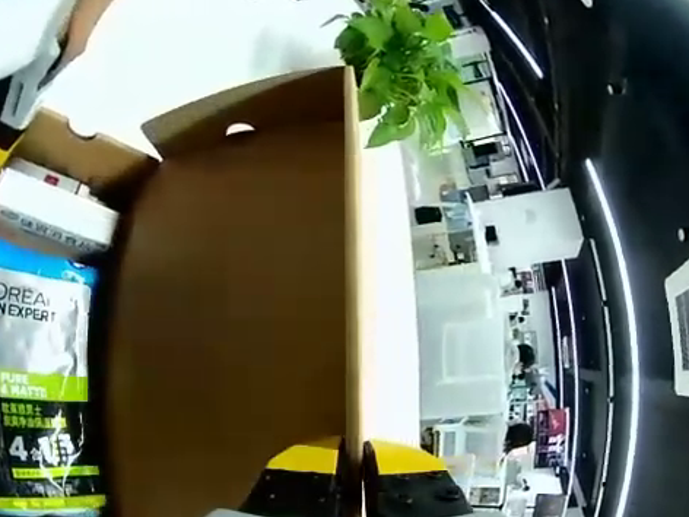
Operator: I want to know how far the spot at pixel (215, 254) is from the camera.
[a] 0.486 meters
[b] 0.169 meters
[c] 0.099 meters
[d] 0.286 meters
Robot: b
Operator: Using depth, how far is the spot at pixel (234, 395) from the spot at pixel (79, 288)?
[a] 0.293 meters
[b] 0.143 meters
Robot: b
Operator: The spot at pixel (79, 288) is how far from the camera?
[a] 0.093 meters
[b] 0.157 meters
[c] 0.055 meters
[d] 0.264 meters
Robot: b
